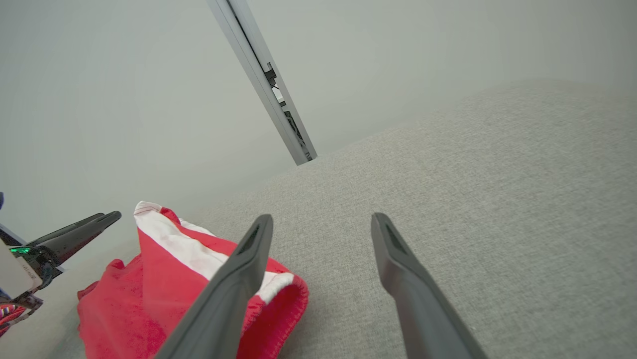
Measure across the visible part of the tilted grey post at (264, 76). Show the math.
Actual size ≈ 6.7 cm
Edges: (252, 84), (277, 70)
Size in the image = √((277 - 252)² + (84 - 70)²) = 29 px
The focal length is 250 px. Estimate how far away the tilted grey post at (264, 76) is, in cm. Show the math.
Distance from the camera = focal length × actual size / size in the image = 250 × 6.7 / 29 = 57.8 cm
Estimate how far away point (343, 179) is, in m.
0.291
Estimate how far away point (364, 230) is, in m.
0.209
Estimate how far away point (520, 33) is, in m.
0.517
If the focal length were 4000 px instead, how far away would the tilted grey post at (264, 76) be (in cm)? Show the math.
Distance from the camera = focal length × actual size / size in the image = 4000 × 6.7 / 29 = 924.1 cm
